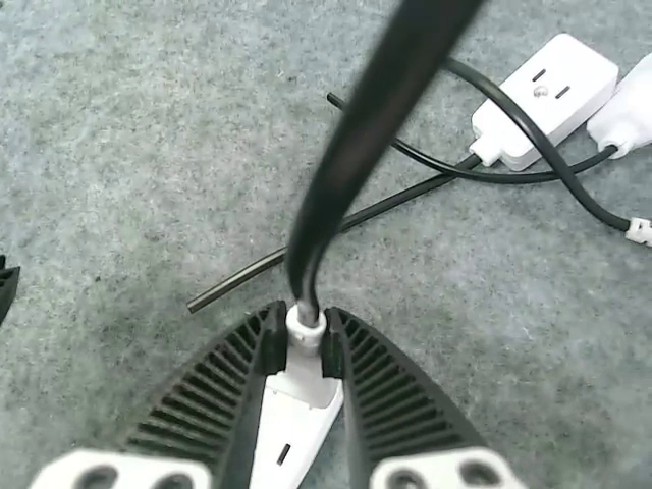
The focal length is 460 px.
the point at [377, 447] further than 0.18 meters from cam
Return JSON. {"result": false}
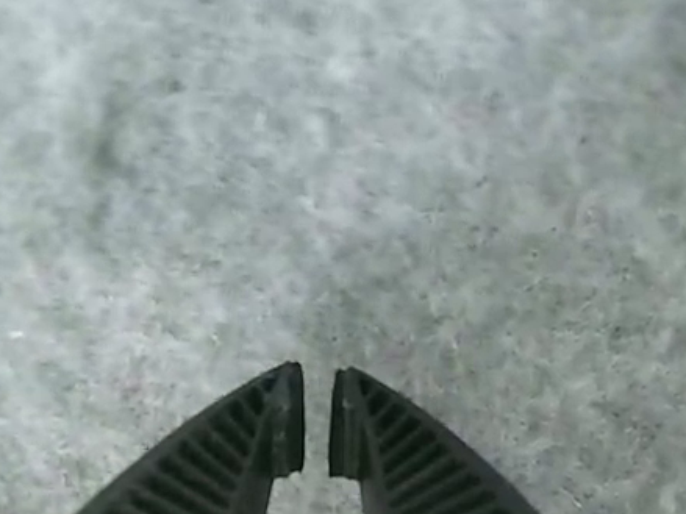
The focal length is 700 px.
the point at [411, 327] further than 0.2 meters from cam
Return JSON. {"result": false}
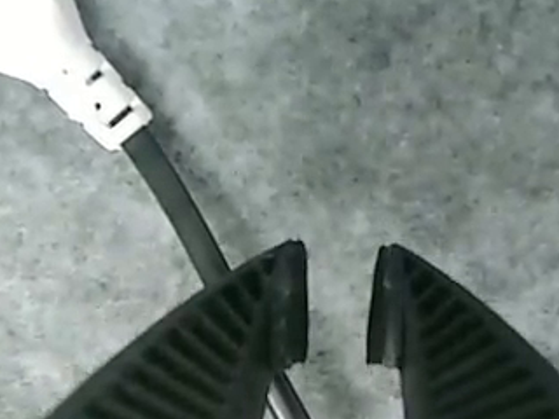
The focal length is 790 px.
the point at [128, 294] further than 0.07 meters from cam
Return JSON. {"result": true}
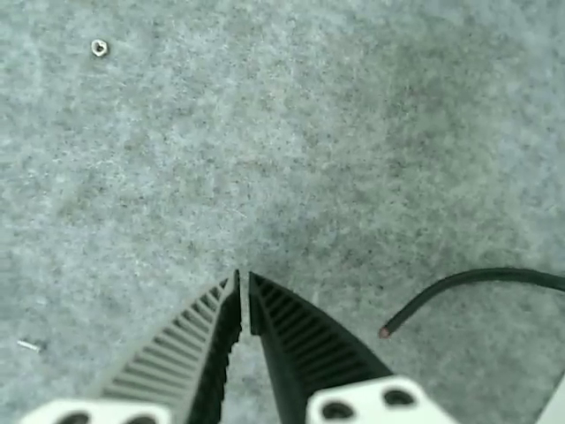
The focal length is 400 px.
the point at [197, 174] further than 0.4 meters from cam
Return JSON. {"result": false}
